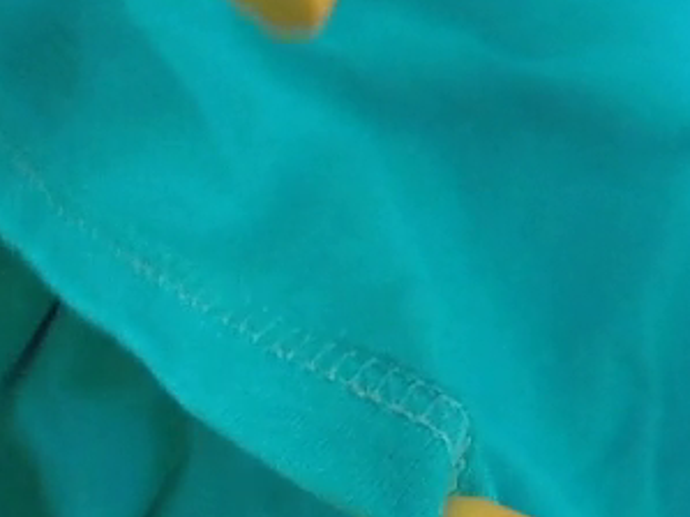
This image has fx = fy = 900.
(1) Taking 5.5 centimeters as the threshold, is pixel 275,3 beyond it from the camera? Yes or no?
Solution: yes
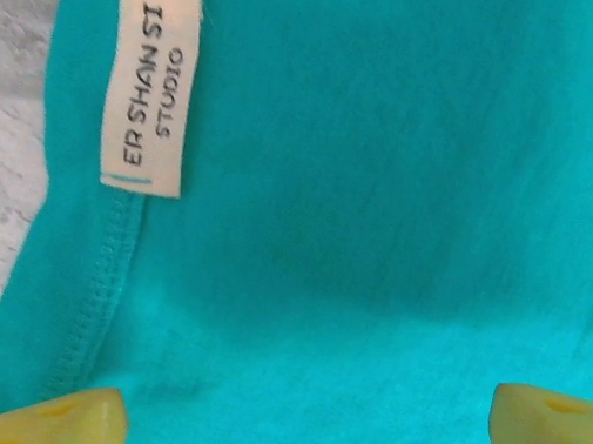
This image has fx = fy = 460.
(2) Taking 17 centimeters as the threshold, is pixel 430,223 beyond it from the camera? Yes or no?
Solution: no
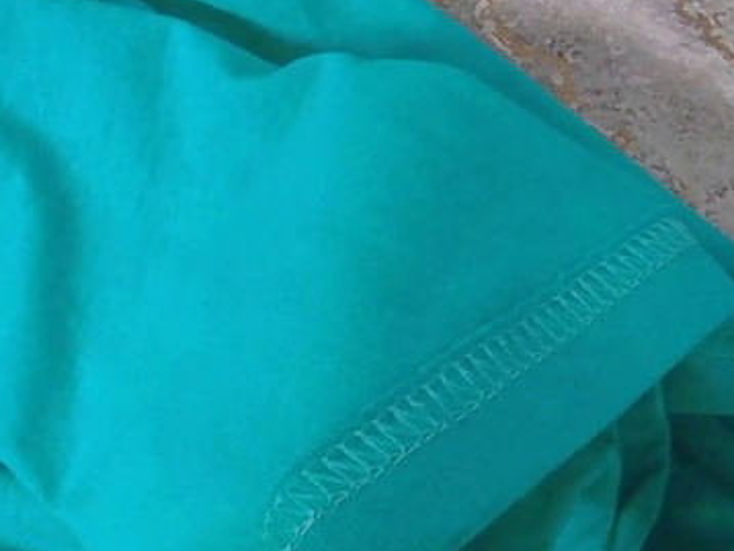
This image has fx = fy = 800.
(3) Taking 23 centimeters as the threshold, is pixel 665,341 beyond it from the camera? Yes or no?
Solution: no
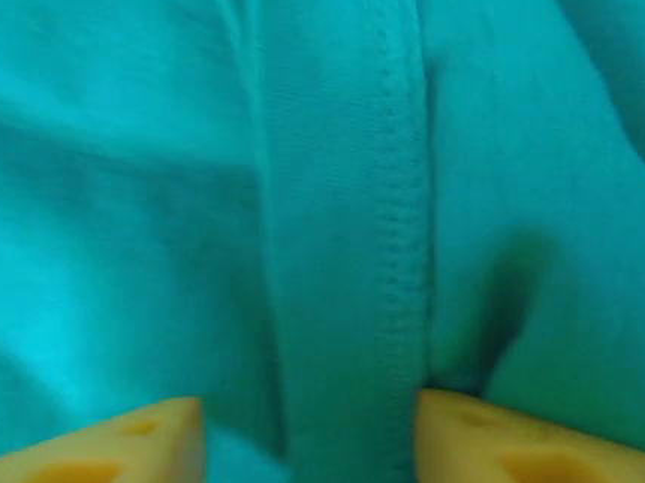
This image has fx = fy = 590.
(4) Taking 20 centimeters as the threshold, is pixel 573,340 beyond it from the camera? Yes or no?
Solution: no
